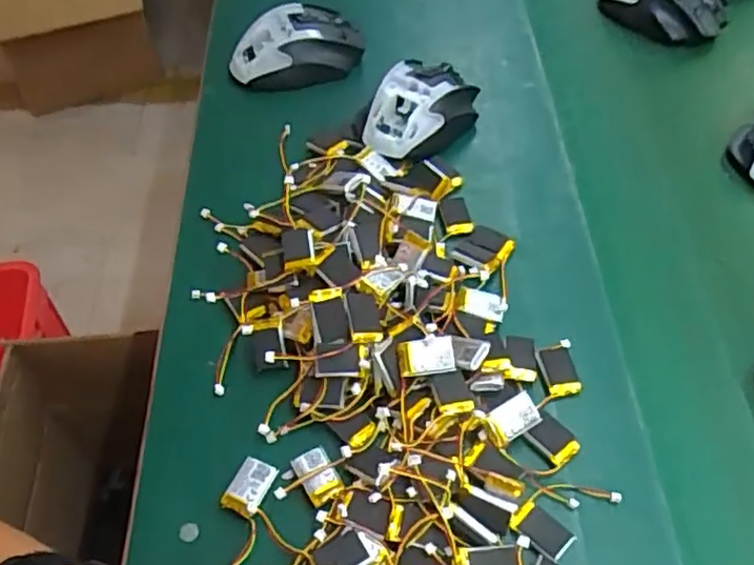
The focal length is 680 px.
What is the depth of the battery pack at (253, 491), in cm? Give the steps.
Endpoints: (263, 461), (235, 513)
True span ~ 3.3 cm
Span in pixels = sqrt((263 - 235)**2 + (513 - 461)**2) = 59 px
Depth = focal length * true span / span in pixels = 680 * 3.3 / 59 = 38.0 cm
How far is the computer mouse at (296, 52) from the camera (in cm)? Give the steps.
Endpoints: (233, 52), (364, 51)
True span ~ 11.3 cm
Span in pixels = sqrt((364 - 233)**2 + (52 - 51)**2) = 131 px
Depth = focal length * true span / span in pixels = 680 * 11.3 / 131 = 58.7 cm
